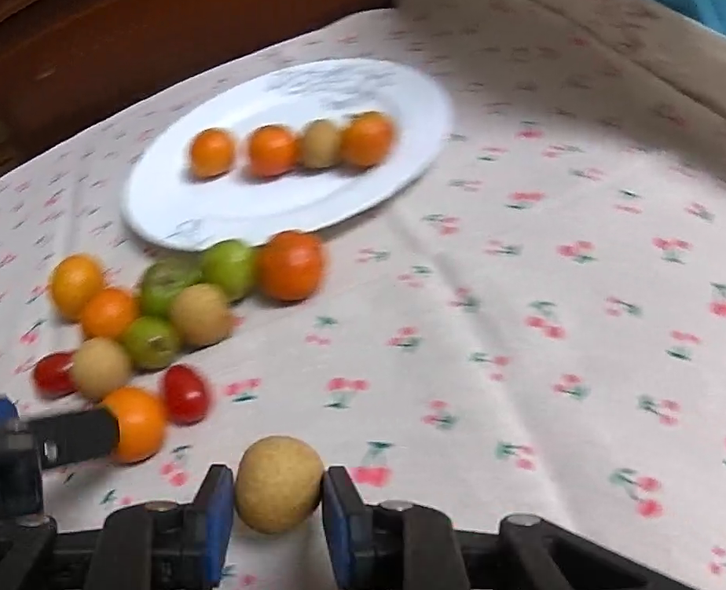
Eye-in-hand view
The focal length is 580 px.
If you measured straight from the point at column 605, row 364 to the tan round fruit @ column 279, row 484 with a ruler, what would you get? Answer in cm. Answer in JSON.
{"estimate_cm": 12.6}

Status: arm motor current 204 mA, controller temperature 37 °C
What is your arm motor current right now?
204 mA.

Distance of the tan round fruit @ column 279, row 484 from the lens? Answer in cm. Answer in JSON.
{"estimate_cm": 13.9}

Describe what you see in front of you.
My gripper is holding a tan round fruit over a cherry-patterned cloth, with a group of orange, green, red and tan fruits on the left and a white plate holding four more behind them.

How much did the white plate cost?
I can't tell the plate's price from a photo.

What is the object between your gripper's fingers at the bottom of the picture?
A tan, round fruit.

